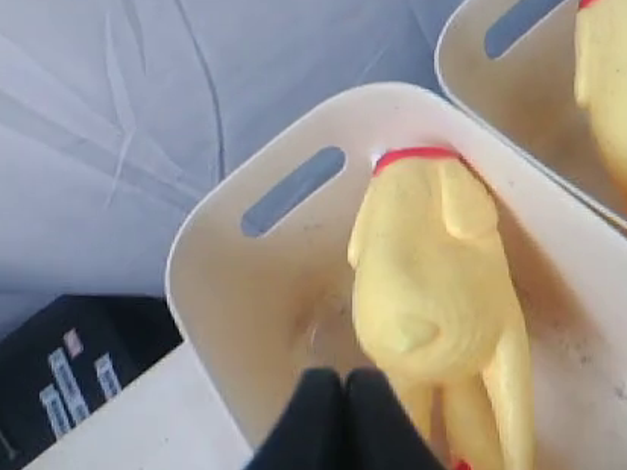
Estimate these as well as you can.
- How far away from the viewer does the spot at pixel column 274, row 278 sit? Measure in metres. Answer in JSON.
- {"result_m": 0.468}
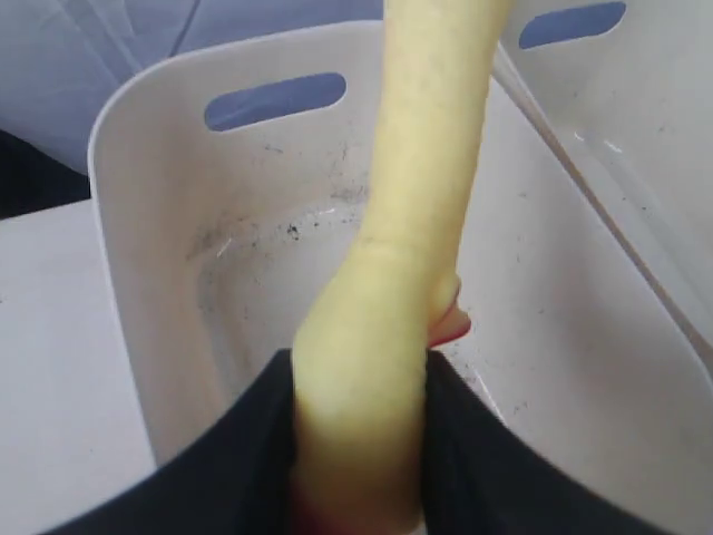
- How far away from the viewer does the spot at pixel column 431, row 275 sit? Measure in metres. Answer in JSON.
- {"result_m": 0.104}
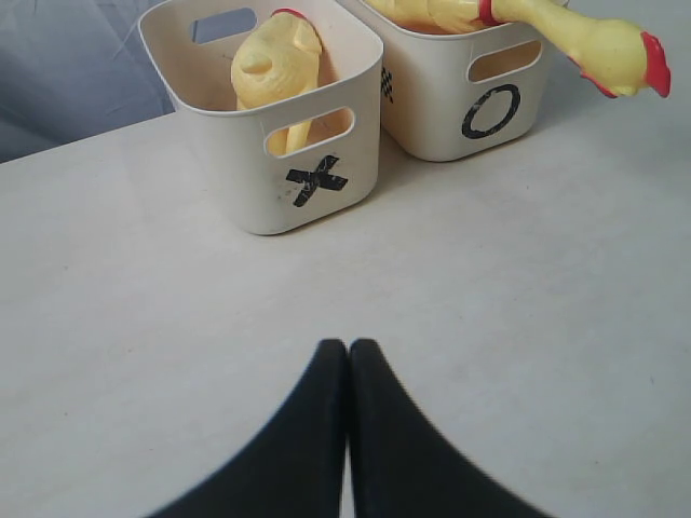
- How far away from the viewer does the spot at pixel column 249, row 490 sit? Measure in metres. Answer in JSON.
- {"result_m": 0.063}
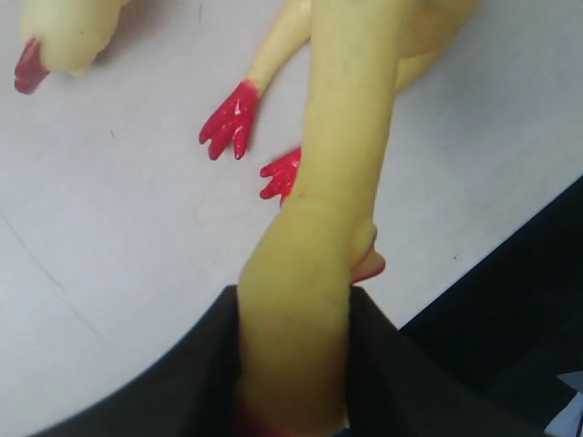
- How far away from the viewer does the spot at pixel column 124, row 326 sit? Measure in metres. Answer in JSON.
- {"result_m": 0.264}
